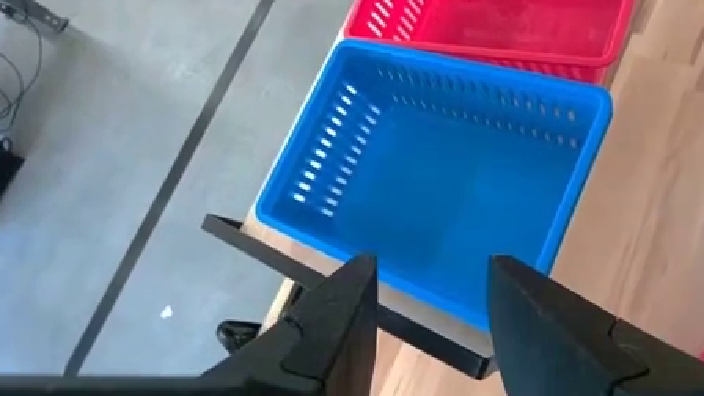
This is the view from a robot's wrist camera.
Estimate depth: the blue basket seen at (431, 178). 0.31 m
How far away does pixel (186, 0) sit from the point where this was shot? 2.25 m
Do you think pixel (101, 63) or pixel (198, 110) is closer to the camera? Pixel (198, 110)
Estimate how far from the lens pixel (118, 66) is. 2.32 m
